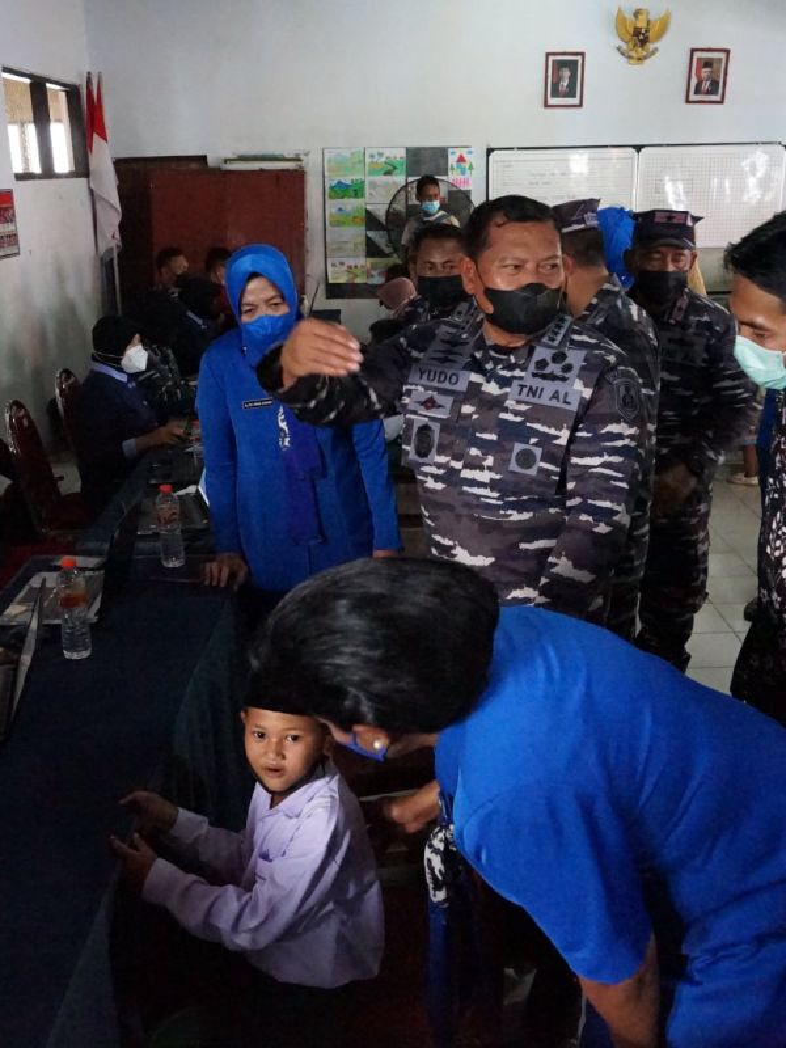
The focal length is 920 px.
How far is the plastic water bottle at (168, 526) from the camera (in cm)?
257.4
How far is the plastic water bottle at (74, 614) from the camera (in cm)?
207.0
